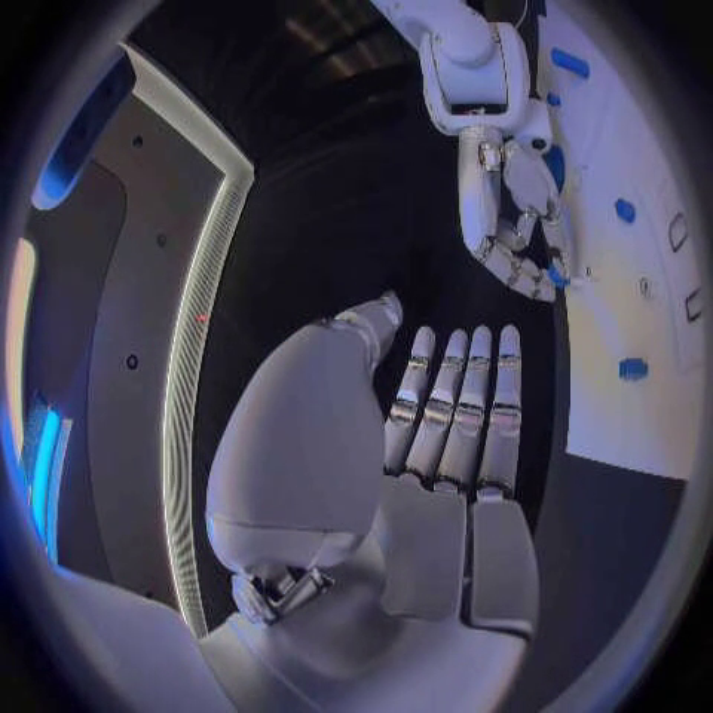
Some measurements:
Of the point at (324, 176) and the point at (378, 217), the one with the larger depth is the point at (324, 176).
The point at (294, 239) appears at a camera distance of 88.4 cm.
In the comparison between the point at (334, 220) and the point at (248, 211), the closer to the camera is the point at (334, 220).
